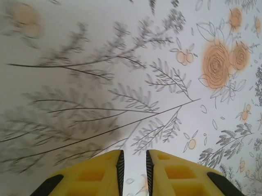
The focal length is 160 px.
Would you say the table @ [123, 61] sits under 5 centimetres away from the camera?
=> No.
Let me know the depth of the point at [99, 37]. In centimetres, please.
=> 9.5 centimetres.
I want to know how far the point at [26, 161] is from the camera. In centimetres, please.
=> 8.2 centimetres.
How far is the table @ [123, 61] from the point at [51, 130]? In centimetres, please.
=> 5.9 centimetres.
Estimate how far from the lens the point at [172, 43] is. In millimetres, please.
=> 123 millimetres.
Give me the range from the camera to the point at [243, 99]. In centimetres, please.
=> 18.0 centimetres.
